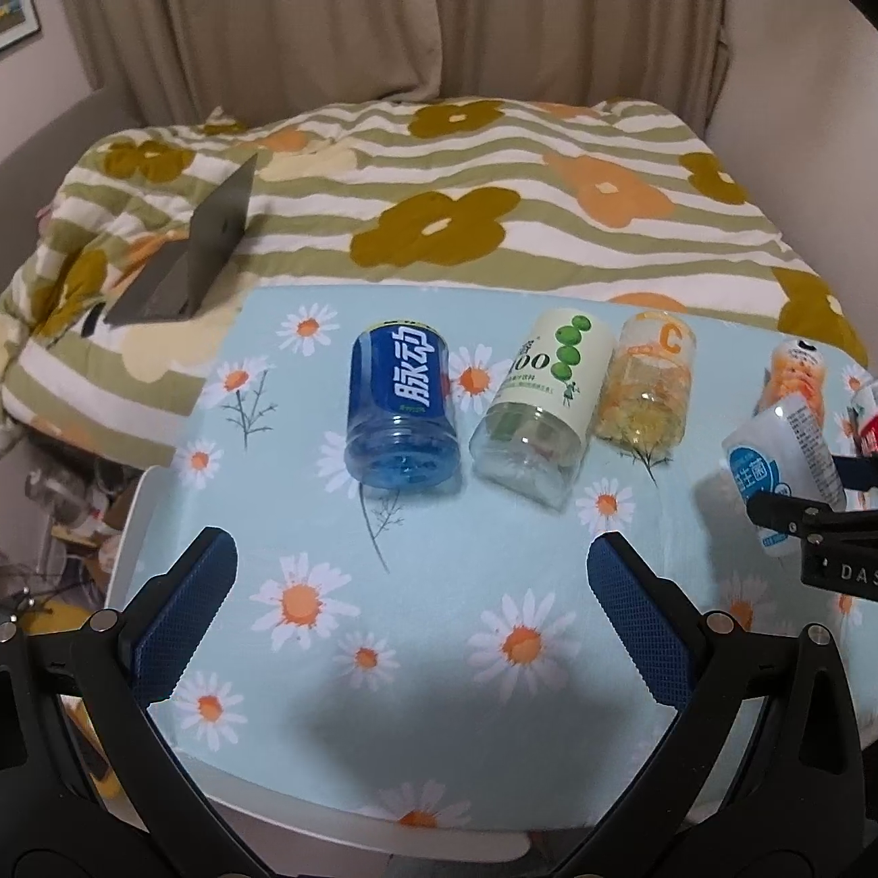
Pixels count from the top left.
Suppose a depth-based mist overlay is applied to the picture. Which of the laptop or the plastic bottle at column 400, row 428 would be hidden less by the mist? the plastic bottle
Which side, left or right, should the arm veer to avoid clipping the laptop? right
Suppose the plastic bottle at column 400, row 428 leans over sideways onto the laptop. Which side of the plastic bottle at column 400, row 428 should be propped, left or right, camera's view? left
Scanning the photo bottom row first and moving up, which gets encountered later, the laptop or the plastic bottle at column 400, row 428? the laptop
